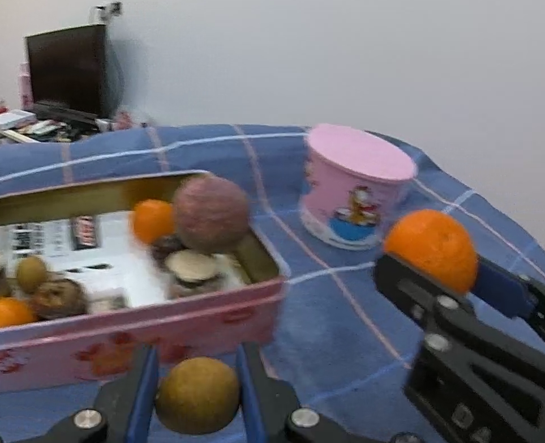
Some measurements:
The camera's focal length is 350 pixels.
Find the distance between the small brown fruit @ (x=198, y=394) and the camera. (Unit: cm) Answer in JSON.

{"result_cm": 9.0}

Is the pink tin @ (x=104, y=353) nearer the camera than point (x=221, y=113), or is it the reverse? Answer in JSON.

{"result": "pink tin @ (x=104, y=353)"}

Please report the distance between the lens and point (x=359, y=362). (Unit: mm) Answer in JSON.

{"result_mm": 200}

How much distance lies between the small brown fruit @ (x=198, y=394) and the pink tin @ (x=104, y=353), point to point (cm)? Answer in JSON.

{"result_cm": 8.6}

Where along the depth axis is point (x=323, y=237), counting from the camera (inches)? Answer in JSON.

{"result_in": 12.4}

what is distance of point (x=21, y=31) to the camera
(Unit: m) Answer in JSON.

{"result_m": 1.715}

